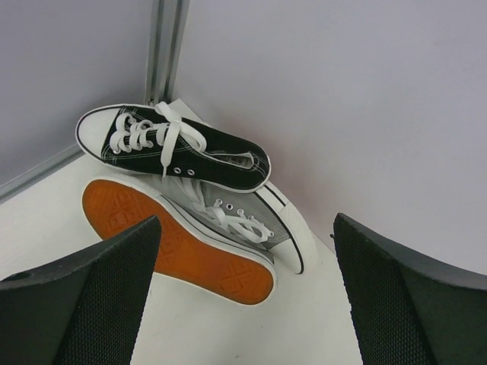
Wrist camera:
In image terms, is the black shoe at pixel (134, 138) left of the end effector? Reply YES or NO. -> YES.
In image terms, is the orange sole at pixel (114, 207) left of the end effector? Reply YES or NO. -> YES.
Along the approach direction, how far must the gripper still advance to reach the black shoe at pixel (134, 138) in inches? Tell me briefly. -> The black shoe at pixel (134, 138): 6.9 inches.
